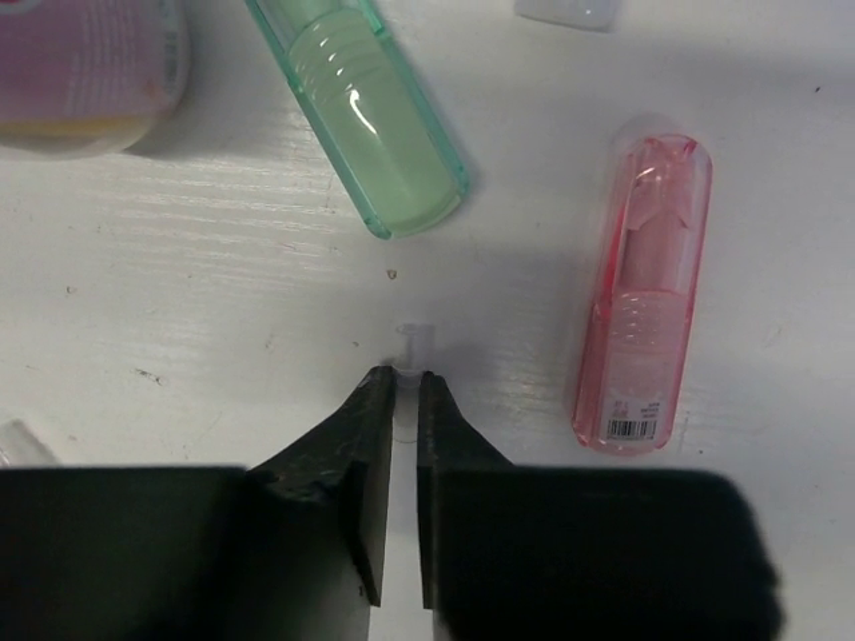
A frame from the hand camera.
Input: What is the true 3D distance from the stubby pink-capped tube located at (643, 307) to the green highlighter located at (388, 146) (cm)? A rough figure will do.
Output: Somewhere around 7 centimeters.
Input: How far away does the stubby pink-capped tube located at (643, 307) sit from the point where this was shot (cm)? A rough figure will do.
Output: 13 centimeters, roughly.
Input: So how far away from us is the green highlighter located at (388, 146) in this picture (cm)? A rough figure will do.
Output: Roughly 12 centimeters.
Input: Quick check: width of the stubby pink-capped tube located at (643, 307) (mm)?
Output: Looks like 25 millimeters.
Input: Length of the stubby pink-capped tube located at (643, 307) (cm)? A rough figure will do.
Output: I make the stubby pink-capped tube located at (643, 307) about 8 centimeters.
